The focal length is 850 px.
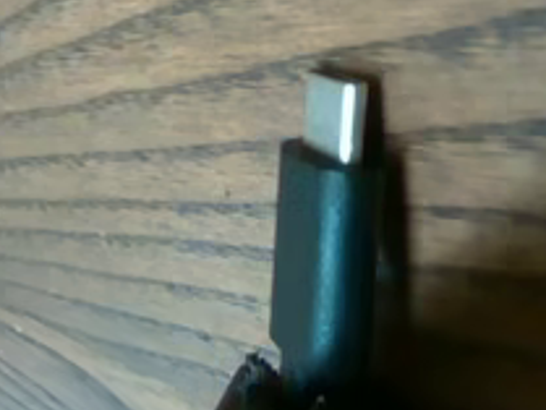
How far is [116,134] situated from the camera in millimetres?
116

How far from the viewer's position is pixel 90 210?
0.434 ft

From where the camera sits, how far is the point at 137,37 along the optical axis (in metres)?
0.102

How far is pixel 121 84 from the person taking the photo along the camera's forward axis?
10.9 centimetres

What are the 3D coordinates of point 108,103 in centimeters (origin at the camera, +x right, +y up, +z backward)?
(-2.2, 1.4, -11.3)

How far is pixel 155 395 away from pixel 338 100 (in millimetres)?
84

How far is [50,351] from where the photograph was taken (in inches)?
6.90

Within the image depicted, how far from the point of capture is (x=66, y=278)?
151mm

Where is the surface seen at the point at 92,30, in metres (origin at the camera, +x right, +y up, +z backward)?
(-0.023, 0.022, -0.108)

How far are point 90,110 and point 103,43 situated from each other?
1.3cm

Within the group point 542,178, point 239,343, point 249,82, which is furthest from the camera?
point 239,343

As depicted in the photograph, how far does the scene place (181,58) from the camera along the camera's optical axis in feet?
0.317

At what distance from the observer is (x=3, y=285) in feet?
0.586

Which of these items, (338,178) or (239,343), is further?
(239,343)

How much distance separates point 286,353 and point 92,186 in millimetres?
53

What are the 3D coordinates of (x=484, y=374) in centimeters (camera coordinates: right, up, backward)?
(2.1, -1.6, -8.3)

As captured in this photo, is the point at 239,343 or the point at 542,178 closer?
the point at 542,178

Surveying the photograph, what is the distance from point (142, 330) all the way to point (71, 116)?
36mm

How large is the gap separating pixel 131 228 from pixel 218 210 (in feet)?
0.079

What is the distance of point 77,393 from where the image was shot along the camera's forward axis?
0.174 metres

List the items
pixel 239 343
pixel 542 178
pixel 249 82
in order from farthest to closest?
pixel 239 343 > pixel 249 82 > pixel 542 178

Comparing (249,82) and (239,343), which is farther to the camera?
(239,343)

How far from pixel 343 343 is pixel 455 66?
0.095 ft
